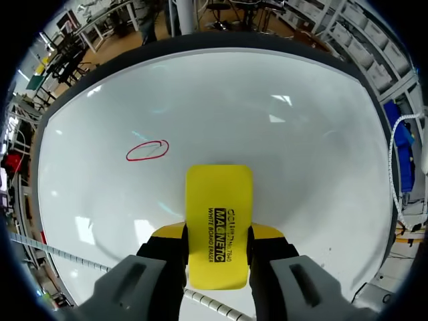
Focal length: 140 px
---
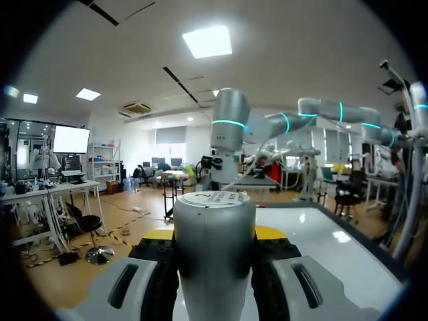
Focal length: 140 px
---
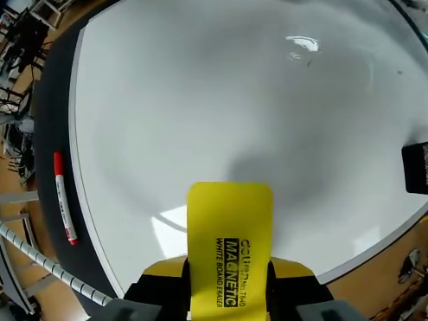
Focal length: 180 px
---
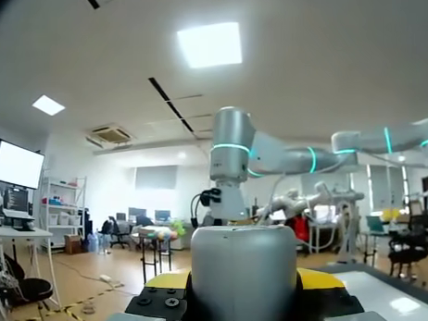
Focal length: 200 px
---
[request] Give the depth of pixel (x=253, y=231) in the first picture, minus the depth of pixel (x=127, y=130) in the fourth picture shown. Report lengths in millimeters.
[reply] -3684mm
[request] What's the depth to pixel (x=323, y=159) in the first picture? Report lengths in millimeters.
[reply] About 133mm
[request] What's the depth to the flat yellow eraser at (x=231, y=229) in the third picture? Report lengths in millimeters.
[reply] About 90mm
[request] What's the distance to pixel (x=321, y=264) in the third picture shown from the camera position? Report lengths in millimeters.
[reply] About 162mm
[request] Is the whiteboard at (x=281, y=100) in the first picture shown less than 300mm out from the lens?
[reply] Yes
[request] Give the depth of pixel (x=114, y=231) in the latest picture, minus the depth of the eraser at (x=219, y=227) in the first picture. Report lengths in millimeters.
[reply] 4084mm
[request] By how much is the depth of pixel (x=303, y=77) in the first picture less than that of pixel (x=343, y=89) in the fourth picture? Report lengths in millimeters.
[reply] 2014mm
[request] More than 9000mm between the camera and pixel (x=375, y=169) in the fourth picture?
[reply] No
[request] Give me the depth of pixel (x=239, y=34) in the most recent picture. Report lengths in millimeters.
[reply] About 1632mm
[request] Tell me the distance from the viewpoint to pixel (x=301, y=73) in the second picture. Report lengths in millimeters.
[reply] About 1877mm
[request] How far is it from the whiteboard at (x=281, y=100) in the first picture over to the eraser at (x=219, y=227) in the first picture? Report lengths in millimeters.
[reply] About 153mm
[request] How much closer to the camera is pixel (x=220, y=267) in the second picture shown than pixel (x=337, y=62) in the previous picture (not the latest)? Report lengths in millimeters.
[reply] 114mm
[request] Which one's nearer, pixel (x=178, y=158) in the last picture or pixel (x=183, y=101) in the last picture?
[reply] Pixel (x=183, y=101) in the last picture
